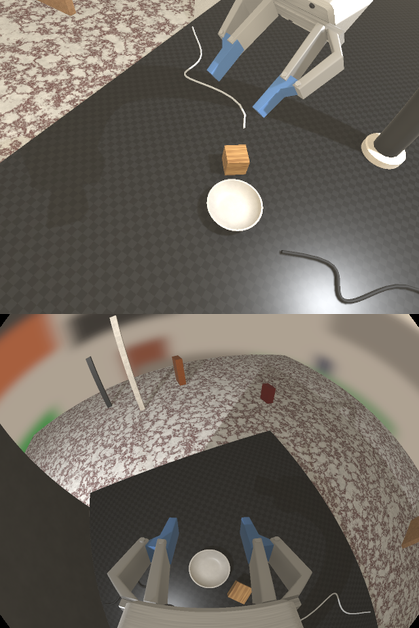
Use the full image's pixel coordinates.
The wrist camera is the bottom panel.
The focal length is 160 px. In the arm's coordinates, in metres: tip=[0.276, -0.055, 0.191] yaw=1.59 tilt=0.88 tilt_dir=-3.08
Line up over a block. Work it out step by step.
Block: at (239, 592)
Going straight down, the gripper lands at: (215, 551)
Offset right in the picture ≈ 0.054 m
Offset up in the picture ≈ -0.107 m
Picture right, in the arm's axes = (cos(yaw), sin(yaw)) = (cos(1.59), sin(1.59)) = (-0.019, 1.000)
Picture up, in the arm's axes = (-sin(yaw), cos(yaw)) = (-1.000, -0.019)
Move = offset right * picture right + offset up * picture up = 0.054 * (-0.019, 1.000) + (-0.107) * (-1.000, -0.019) = (0.106, 0.056) m
Target = tip + move = (0.276, -0.055) + (0.106, 0.056) = (0.382, 0.001) m
Length of the move = sqrt(0.106^2 + 0.056^2) = 0.120 m
Lined up already (within 0.02 m)? 0.120 >= 0.02, so no
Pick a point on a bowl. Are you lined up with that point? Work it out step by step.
Bowl: at (208, 569)
Going straight down, the gripper lands at: (215, 551)
Offset right in the picture ≈ -0.018 m
Offset up in the picture ≈ -0.046 m
Picture right, in the arm's axes = (cos(yaw), sin(yaw)) = (cos(1.59), sin(1.59)) = (-0.019, 1.000)
Picture up, in the arm's axes = (-sin(yaw), cos(yaw)) = (-1.000, -0.019)
Move = offset right * picture right + offset up * picture up = -0.018 * (-0.019, 1.000) + (-0.046) * (-1.000, -0.019) = (0.046, -0.017) m
Target = tip + move = (0.276, -0.055) + (0.046, -0.017) = (0.322, -0.072) m
Length of the move = sqrt(0.046^2 + (-0.017)^2) = 0.049 m
Lined up (within 0.02 m)? 0.049 >= 0.02, so no
